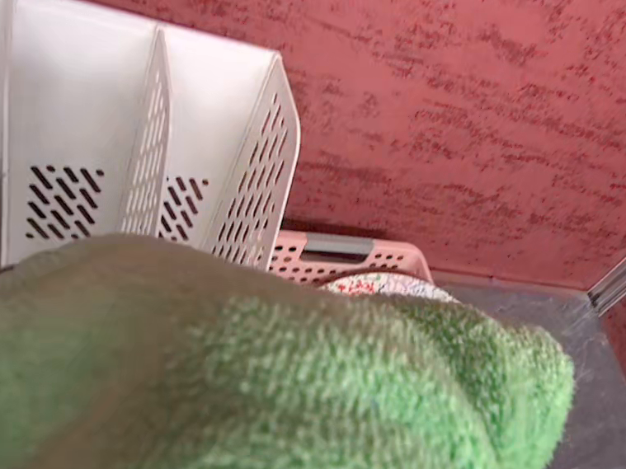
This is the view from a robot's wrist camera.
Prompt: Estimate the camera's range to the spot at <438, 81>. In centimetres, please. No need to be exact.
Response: 54

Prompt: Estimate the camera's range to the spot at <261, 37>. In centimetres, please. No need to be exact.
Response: 49

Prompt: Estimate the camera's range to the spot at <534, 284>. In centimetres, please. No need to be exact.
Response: 83

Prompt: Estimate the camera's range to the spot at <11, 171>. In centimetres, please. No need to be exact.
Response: 47

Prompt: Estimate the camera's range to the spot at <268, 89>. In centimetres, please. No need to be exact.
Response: 44

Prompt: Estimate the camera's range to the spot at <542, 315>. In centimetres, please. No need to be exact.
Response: 79

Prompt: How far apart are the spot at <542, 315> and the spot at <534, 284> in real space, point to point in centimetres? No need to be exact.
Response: 6

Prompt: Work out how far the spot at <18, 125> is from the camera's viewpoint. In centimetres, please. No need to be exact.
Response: 43

